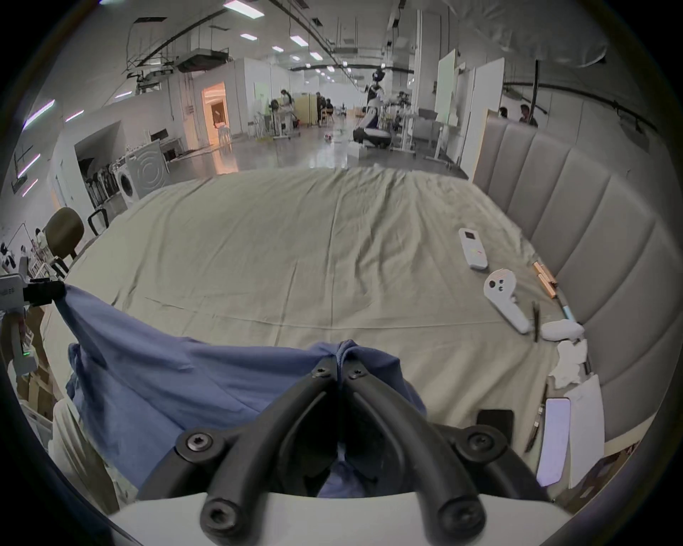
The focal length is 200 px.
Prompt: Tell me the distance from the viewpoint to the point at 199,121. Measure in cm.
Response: 436.7 cm

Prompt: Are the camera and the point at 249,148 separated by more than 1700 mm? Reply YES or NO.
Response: YES

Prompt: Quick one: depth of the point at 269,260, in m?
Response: 0.386 m

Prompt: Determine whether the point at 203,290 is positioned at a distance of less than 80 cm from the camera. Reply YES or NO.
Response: YES

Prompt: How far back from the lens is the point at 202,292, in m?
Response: 0.323 m

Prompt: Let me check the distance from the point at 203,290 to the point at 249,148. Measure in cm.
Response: 501.7 cm

